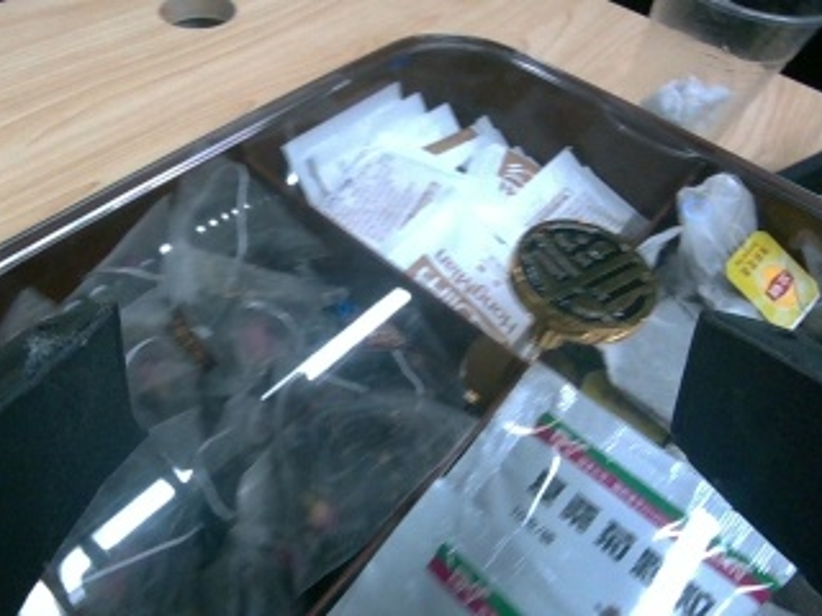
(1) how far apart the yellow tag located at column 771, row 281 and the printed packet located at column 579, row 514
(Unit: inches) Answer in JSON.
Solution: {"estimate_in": 5.2}
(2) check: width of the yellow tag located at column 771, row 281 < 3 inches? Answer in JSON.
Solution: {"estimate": true}
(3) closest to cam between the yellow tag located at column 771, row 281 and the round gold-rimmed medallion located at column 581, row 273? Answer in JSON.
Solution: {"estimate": "round gold-rimmed medallion"}
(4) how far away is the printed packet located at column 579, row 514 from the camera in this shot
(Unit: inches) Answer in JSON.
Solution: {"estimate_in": 5.2}
